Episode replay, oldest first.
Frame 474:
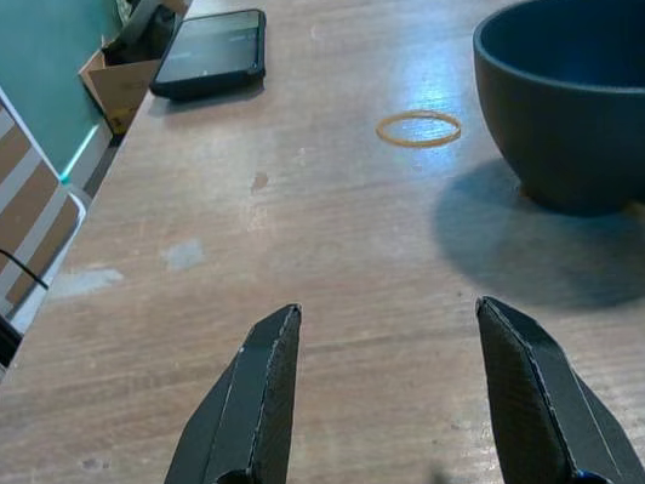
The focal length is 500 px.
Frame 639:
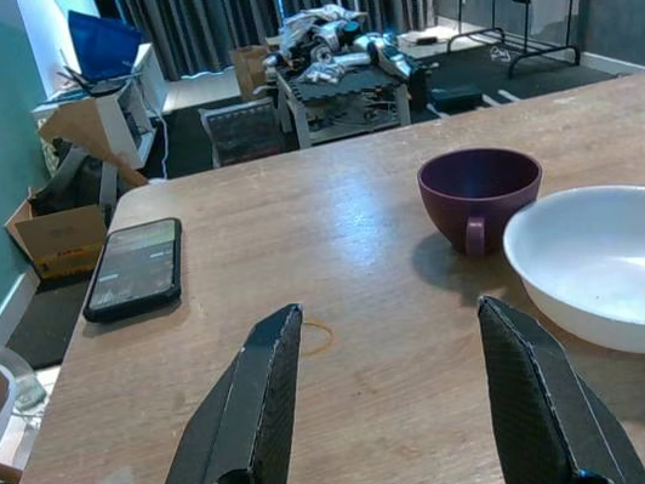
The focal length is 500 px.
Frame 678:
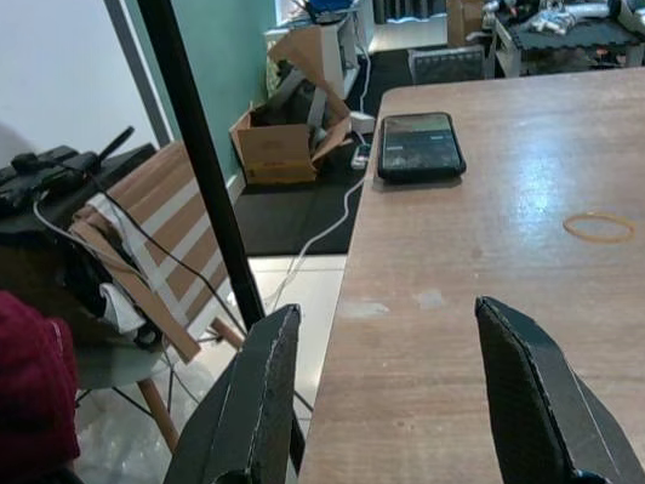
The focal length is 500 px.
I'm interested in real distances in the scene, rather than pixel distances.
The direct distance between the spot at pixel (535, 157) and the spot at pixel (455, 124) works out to 11.7 centimetres.
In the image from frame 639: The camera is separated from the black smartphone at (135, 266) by 45.7 centimetres.
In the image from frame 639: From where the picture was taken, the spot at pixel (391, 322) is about 35.1 centimetres away.
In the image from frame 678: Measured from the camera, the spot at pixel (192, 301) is 80.1 centimetres away.
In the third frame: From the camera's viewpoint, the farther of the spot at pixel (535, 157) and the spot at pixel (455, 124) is the spot at pixel (455, 124).
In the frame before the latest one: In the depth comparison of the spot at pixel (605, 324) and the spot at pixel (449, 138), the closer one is the spot at pixel (605, 324).
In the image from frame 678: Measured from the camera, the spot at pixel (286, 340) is 9.6 centimetres away.
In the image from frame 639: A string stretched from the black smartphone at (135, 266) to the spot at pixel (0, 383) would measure 49.1 centimetres.
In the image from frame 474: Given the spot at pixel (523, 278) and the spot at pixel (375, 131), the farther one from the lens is the spot at pixel (375, 131).
